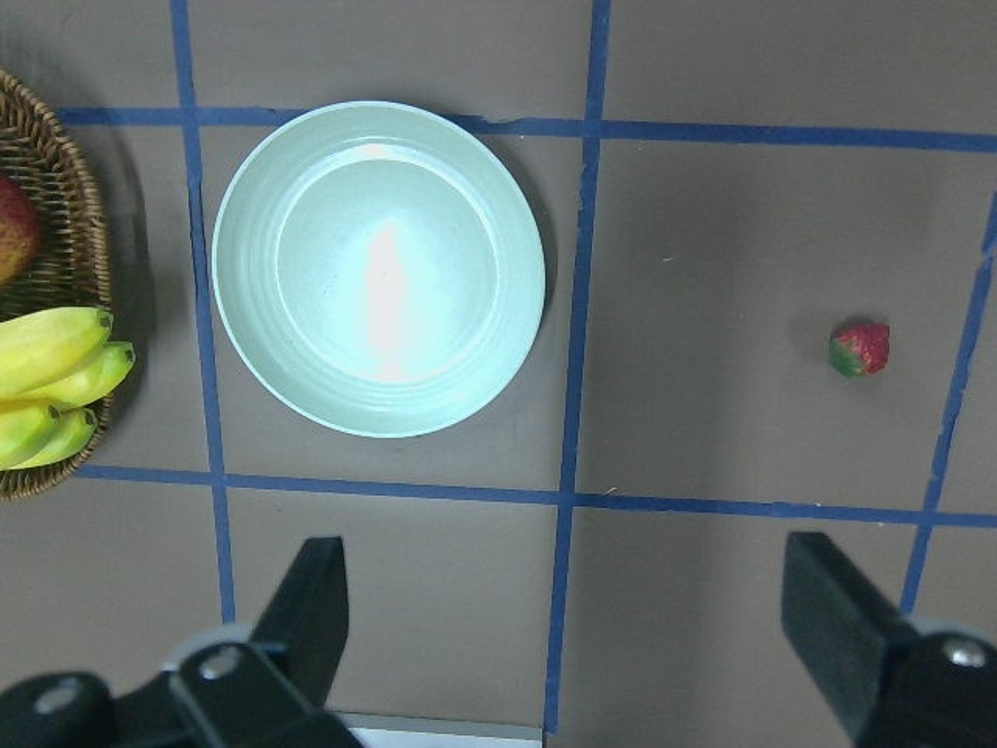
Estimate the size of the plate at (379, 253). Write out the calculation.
Real span ≈ 19.6 cm
Edges: (378, 102), (378, 435)
Span in the image = 435 − 102 = 333 px
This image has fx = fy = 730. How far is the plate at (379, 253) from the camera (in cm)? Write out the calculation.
Depth = focal length × real span ÷ span in the image = 730 × 19.6 ÷ 333 = 43.0 cm
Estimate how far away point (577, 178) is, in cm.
42.8
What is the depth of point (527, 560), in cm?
50.5
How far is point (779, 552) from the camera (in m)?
0.494
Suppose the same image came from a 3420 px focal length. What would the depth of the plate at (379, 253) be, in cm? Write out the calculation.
Depth = focal length × real span ÷ span in the image = 3420 × 19.6 ÷ 333 = 201.3 cm
